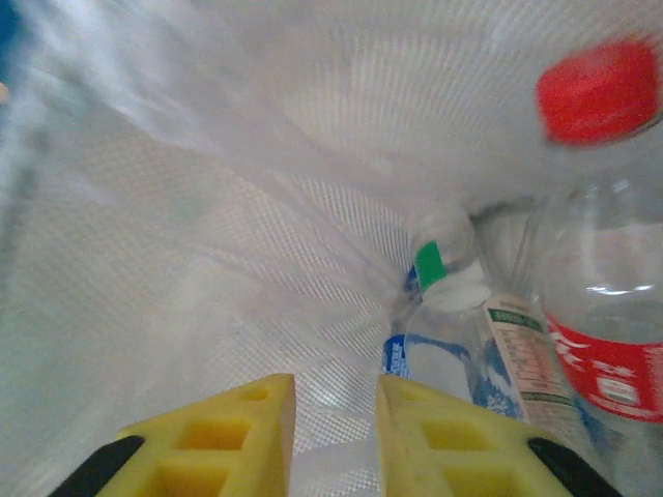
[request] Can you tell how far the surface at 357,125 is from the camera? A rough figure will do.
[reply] The distance between the camera and the surface at 357,125 comes out to 16 cm.
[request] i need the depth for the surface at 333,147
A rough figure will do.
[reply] The surface at 333,147 lies at roughly 17 cm from the camera.
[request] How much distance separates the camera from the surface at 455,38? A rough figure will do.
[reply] Looking through the camera, the surface at 455,38 is about 13 cm away.
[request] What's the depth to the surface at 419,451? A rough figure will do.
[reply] The estimated depth of the surface at 419,451 from the camera is 6 cm.
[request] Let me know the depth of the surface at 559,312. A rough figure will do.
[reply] The surface at 559,312 sits 15 cm from the camera.
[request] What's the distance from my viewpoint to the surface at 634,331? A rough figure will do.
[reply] The surface at 634,331 is at a depth of 13 cm.
